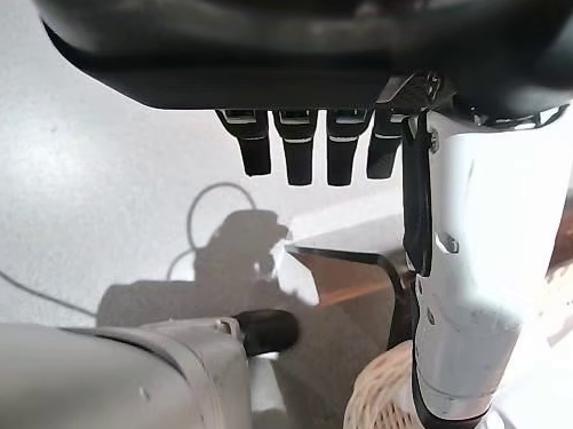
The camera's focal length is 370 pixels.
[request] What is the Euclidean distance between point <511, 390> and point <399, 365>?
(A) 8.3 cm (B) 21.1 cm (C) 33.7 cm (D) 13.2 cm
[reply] (A) 8.3 cm
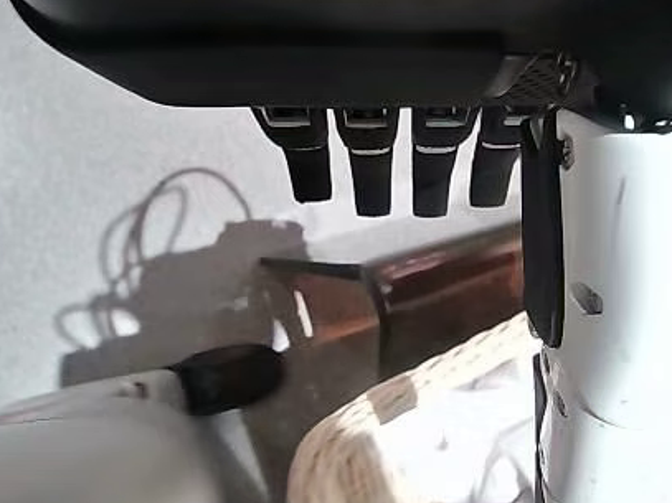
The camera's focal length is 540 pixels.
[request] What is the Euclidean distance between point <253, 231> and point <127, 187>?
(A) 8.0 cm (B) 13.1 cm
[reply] (B) 13.1 cm
